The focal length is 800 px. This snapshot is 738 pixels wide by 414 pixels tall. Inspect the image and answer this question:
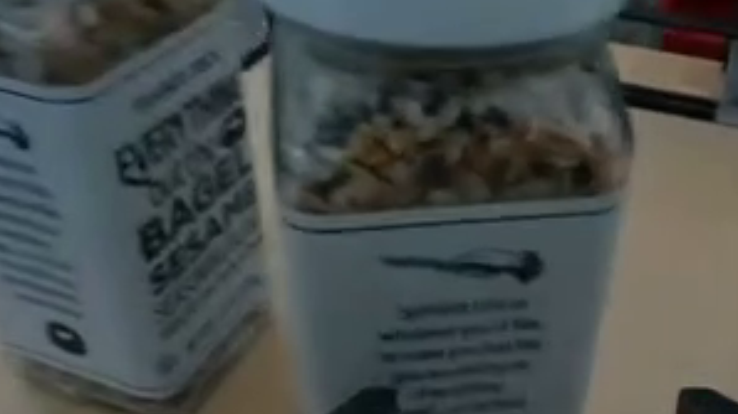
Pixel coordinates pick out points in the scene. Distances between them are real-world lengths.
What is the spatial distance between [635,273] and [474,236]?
11.2 centimetres

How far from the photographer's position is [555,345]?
105 millimetres

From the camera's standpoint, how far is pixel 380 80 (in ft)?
0.298

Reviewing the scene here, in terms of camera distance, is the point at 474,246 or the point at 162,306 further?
the point at 162,306

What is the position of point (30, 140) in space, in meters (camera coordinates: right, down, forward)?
(-0.049, -0.009, 0.125)

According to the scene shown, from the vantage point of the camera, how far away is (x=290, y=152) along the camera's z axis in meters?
0.100

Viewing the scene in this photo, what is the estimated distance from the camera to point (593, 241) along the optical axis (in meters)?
0.095

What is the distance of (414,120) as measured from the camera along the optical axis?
0.293ft

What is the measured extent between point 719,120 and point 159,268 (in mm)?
459

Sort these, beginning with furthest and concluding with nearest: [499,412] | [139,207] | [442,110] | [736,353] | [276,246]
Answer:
1. [276,246]
2. [736,353]
3. [139,207]
4. [499,412]
5. [442,110]

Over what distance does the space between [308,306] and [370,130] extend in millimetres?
28

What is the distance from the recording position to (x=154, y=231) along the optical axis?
0.138m

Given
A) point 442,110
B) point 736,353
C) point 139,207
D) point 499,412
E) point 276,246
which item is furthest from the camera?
point 276,246

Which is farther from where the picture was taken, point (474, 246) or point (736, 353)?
point (736, 353)

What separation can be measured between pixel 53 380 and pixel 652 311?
5.14 inches

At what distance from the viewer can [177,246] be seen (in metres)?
0.144

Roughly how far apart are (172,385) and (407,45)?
0.310 ft

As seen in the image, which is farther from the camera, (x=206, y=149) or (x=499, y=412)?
(x=206, y=149)

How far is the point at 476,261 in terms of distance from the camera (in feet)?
0.315

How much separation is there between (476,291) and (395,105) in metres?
0.026

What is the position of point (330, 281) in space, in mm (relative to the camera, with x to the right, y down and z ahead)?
(-5, 10, 103)

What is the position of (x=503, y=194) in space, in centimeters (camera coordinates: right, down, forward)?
(1.5, -0.1, 9.0)

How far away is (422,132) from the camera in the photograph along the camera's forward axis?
0.293 feet
